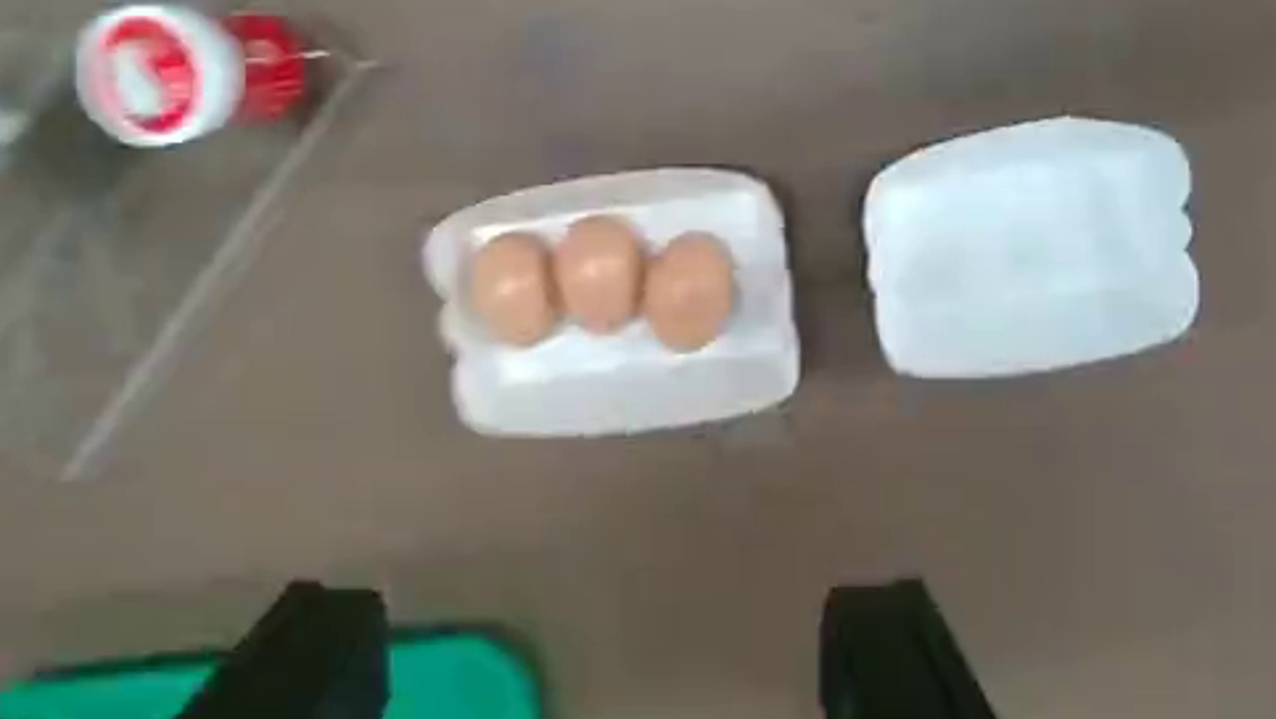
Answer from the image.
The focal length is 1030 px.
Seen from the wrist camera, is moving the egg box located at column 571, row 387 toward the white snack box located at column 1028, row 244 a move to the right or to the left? right
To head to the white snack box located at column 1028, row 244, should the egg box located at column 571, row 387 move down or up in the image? up
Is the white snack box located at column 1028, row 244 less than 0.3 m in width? Yes
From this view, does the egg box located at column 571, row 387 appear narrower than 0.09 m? No
